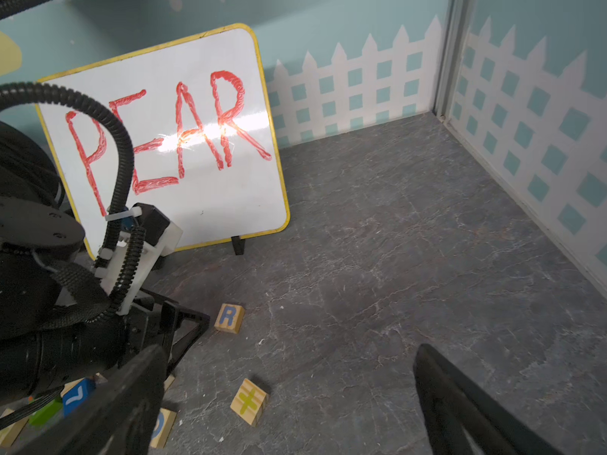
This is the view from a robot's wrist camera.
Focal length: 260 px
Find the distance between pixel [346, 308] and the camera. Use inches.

13.0

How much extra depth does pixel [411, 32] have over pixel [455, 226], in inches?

4.7

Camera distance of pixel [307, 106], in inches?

22.6

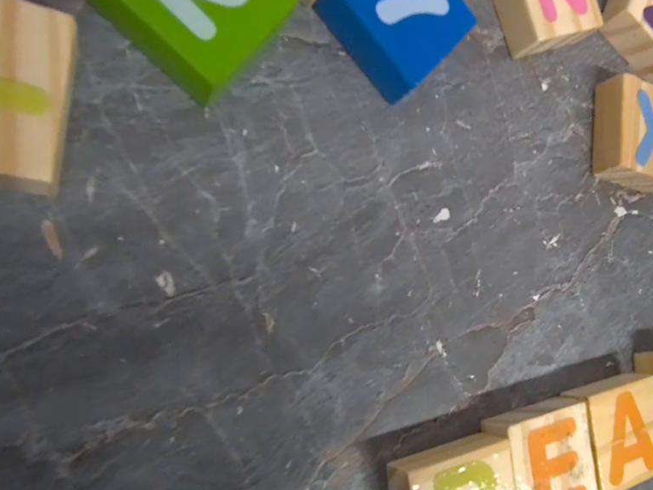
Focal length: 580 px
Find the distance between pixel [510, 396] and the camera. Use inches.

6.3

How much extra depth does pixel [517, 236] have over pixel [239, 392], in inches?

1.2

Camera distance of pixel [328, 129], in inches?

6.0

